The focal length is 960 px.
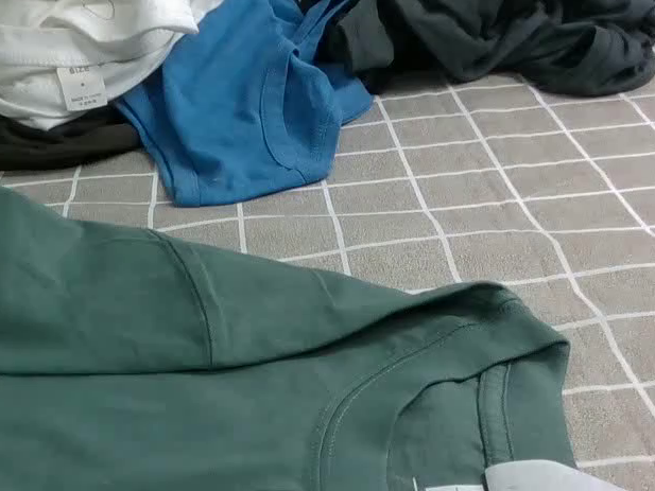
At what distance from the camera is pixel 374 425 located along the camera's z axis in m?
0.36

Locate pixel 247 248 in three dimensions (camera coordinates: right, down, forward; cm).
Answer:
(-4.0, 0.1, 48.6)

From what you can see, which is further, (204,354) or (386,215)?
(386,215)

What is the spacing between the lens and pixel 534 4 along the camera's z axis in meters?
0.65

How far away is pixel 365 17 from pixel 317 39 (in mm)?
33

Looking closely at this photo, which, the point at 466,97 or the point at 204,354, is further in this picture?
the point at 466,97

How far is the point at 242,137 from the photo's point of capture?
1.879 feet

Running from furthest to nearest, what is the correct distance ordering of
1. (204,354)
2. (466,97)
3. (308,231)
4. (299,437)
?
(466,97) > (308,231) > (204,354) > (299,437)

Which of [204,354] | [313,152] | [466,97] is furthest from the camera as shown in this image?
[466,97]

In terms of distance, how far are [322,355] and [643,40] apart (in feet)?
1.21

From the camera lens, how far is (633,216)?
0.50m

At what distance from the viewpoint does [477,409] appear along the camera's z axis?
1.207ft

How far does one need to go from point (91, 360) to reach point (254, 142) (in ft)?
0.68

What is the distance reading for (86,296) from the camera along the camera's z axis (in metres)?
0.44

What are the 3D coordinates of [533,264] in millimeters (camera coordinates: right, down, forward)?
(95, 9, 461)

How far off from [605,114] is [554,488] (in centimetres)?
33.7

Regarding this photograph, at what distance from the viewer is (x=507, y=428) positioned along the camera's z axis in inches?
14.05

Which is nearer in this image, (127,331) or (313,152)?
(127,331)

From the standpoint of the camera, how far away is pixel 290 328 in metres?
0.41

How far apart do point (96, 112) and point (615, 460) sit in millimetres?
374

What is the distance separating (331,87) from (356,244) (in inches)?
5.63

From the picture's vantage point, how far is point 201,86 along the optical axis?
23.33 inches

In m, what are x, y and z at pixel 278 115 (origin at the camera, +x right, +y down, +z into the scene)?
(-0.030, -0.078, 0.585)
